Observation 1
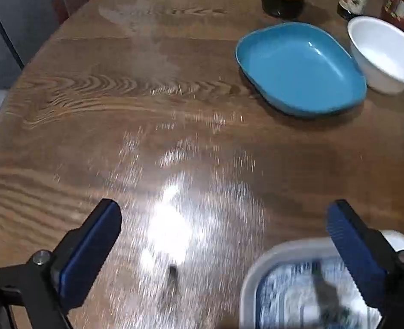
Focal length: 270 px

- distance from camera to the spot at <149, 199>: 20.9 cm
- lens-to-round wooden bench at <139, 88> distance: 26.4 cm
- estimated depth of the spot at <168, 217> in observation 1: 20.2 cm
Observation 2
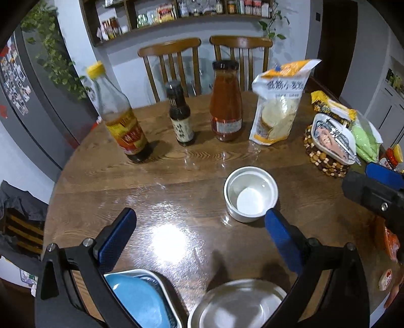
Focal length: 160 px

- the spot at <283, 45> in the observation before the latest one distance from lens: 27.5 cm
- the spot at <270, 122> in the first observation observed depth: 23.8 cm
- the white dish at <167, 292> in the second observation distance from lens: 16.8 cm
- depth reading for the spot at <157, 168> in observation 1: 22.2 cm
